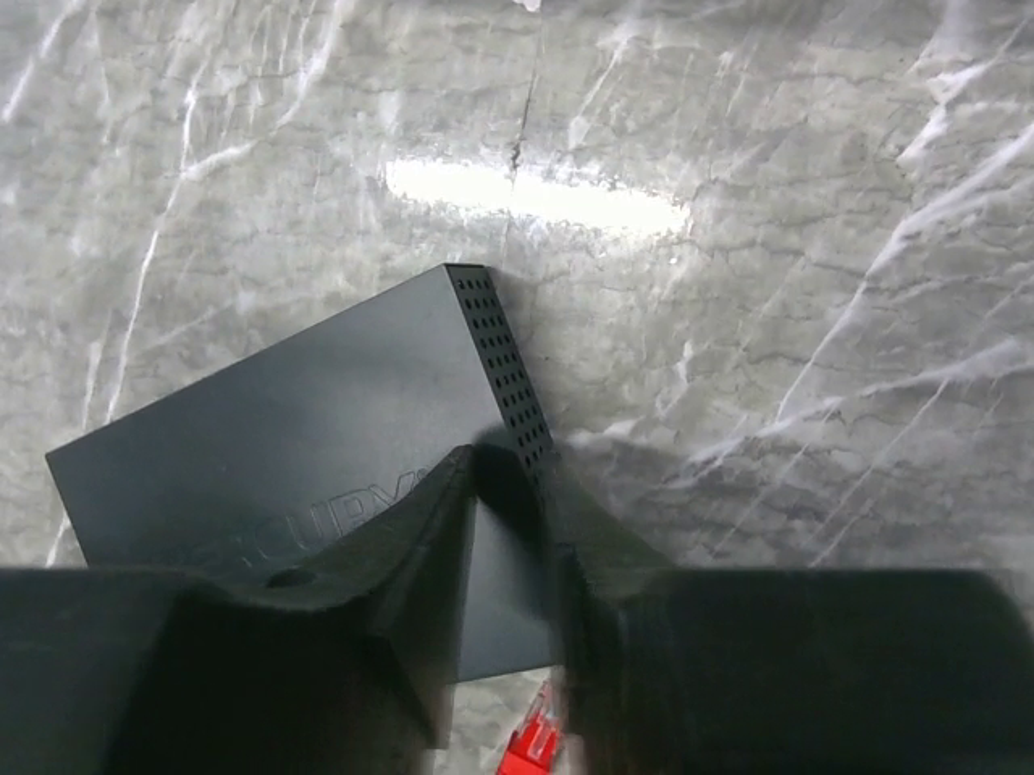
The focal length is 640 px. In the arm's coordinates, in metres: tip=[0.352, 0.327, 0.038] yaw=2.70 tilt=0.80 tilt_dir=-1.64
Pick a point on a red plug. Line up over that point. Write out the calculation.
Red plug: pixel (533, 746)
Where the gripper would land: (506, 462)
Error right in the image ≈ 0.000 m
Error up in the image ≈ -0.087 m
Image right, in the arm's axes = (cos(yaw), sin(yaw)) = (cos(2.70), sin(2.70)) = (-0.904, 0.427)
Image up, in the arm's axes = (-sin(yaw), cos(yaw)) = (-0.427, -0.904)
Move = error right × image right + error up × image up = 0.000 × (-0.904, 0.427) + (-0.087) × (-0.427, -0.904) = (0.037, 0.079) m
Target = tip + move = (0.352, 0.327) + (0.037, 0.079) = (0.389, 0.406) m
Distance to move = √(0.037² + 0.079²) = 0.087 m
Lined up before moving (within 0.02 m)? 0.087 ≥ 0.02, so no
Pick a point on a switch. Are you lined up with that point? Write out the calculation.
Switch: pixel (275, 469)
Where the gripper would land: (506, 462)
Error right in the image ≈ -0.064 m
Error up in the image ≈ -0.006 m
Image right, in the arm's axes = (cos(yaw), sin(yaw)) = (cos(2.70), sin(2.70)) = (-0.904, 0.427)
Image up, in the arm's axes = (-sin(yaw), cos(yaw)) = (-0.427, -0.904)
Move = error right × image right + error up × image up = -0.064 × (-0.904, 0.427) + (-0.006) × (-0.427, -0.904) = (0.060, -0.022) m
Target = tip + move = (0.352, 0.327) + (0.060, -0.022) = (0.412, 0.305) m
Distance to move = √(0.060² + (-0.022)²) = 0.064 m
Lined up (within 0.02 m)? 0.064 ≥ 0.02, so no
